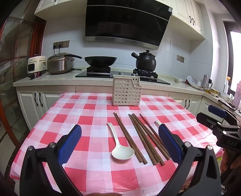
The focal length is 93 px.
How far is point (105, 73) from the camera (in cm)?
77.8
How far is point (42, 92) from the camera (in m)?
0.557
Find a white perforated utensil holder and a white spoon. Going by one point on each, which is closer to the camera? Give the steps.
White perforated utensil holder: pixel (126, 92), depth ≈ 45.1 cm
White spoon: pixel (120, 147), depth ≈ 22.7 cm
Compare the depths: 22.7 < 45.1
Closer to the camera: white spoon
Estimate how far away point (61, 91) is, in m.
0.581
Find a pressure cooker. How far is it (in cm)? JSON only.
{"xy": [59, 64], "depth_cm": 68.5}
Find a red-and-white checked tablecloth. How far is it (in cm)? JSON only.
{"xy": [84, 120], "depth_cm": 32.9}
